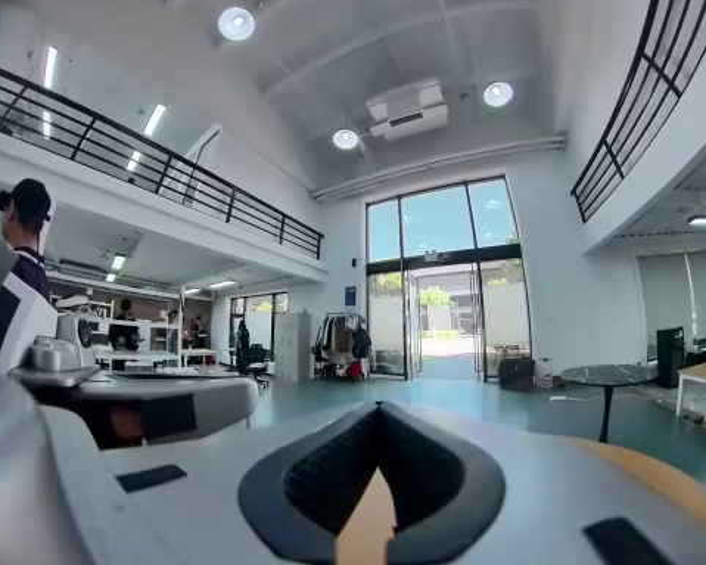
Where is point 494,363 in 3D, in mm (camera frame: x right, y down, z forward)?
(2590, 1505, 3426)

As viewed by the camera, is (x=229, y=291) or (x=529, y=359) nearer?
(x=529, y=359)

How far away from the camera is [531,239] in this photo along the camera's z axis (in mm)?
3202

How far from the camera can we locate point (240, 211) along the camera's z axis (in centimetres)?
358.7

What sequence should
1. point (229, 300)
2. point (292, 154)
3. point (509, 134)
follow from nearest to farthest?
point (509, 134)
point (292, 154)
point (229, 300)

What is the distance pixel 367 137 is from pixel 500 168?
2.927 metres

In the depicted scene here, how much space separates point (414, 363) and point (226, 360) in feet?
18.827

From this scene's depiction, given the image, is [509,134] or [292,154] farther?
[292,154]

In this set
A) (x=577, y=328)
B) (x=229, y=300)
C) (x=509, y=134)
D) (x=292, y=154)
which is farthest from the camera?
(x=229, y=300)

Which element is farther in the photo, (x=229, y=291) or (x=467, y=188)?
(x=229, y=291)

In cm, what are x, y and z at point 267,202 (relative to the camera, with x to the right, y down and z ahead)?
(-173.7, -159.6, 427.7)

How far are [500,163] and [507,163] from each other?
154 millimetres

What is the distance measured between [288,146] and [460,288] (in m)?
4.946

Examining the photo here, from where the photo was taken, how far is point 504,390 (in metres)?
2.818

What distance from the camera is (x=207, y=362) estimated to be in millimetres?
6017

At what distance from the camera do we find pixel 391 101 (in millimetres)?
3204

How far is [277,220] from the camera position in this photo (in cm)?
436.3

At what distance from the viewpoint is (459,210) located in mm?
4205

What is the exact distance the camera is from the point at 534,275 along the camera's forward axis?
3108mm

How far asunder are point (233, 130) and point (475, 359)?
6.468 metres

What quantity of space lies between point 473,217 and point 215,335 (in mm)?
8096

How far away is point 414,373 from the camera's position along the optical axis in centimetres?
423.1

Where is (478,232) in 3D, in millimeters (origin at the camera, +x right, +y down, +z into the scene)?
(2465, -1028, 3923)
